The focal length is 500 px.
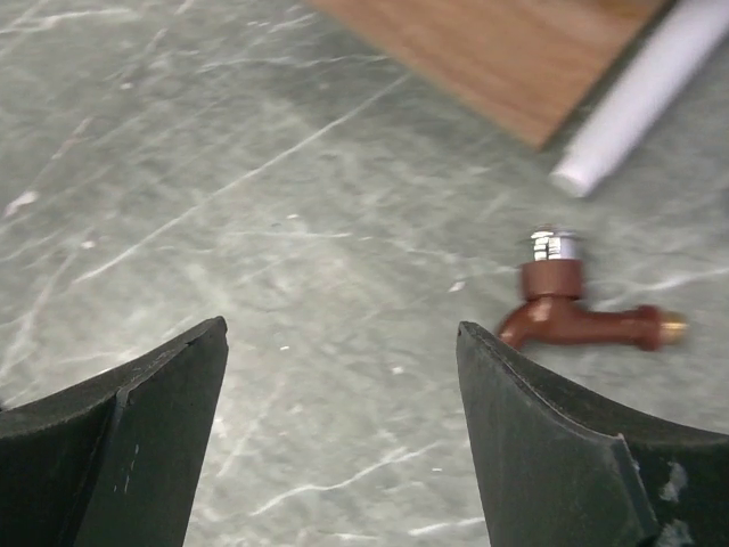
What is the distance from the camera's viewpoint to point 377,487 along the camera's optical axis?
1.020ft

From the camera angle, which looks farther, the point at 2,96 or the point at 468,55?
the point at 2,96

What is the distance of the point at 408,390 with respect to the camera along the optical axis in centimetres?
32.1

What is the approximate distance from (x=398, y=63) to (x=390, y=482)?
0.300 m

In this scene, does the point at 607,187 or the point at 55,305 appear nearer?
the point at 607,187

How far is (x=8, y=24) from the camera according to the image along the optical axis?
46.5 cm

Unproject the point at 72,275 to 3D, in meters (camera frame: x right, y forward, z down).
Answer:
(-0.232, 0.387, 0.001)

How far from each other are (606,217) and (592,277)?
4.2cm

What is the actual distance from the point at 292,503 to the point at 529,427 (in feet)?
0.896

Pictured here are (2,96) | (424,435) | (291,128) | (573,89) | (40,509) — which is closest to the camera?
(40,509)

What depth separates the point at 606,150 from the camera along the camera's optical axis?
30.7 cm

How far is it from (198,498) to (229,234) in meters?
0.185

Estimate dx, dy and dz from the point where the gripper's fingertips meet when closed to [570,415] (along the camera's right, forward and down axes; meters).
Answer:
(0.040, -0.071, 0.004)

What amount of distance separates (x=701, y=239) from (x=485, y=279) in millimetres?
134

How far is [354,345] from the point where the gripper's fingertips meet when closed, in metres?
0.187

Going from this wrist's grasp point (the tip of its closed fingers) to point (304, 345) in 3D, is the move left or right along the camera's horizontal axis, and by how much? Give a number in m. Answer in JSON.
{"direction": "left", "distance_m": 0.033}

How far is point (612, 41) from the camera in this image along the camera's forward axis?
336mm

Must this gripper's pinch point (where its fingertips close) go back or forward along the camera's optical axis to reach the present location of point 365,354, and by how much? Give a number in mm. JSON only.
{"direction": "forward", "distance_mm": 182}

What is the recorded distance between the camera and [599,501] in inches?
2.41

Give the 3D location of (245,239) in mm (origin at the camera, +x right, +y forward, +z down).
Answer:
(-89, 366, -25)

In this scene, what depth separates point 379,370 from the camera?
327 mm

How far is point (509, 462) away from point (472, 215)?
25.9 centimetres

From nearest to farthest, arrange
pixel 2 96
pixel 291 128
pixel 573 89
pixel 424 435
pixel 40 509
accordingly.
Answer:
pixel 40 509 → pixel 424 435 → pixel 573 89 → pixel 291 128 → pixel 2 96

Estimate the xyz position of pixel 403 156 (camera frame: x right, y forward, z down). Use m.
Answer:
(0.028, 0.358, -0.085)

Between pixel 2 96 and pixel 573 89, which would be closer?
pixel 573 89

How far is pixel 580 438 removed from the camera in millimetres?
66

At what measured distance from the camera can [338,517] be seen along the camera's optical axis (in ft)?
1.020
